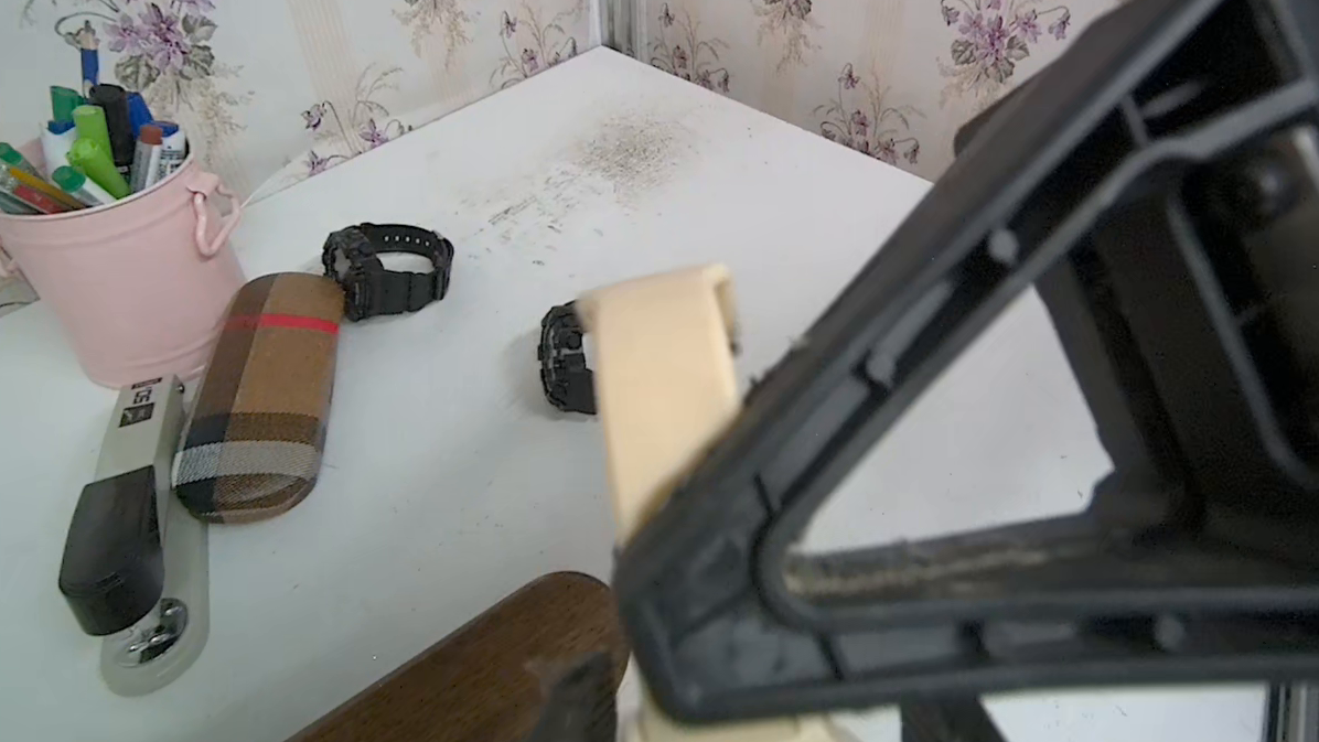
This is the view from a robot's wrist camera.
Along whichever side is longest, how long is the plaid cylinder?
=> 15.0 cm
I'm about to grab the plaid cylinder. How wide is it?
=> 6.4 cm
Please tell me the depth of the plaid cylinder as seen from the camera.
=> 36.9 cm
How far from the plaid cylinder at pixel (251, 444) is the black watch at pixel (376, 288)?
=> 11.7 cm
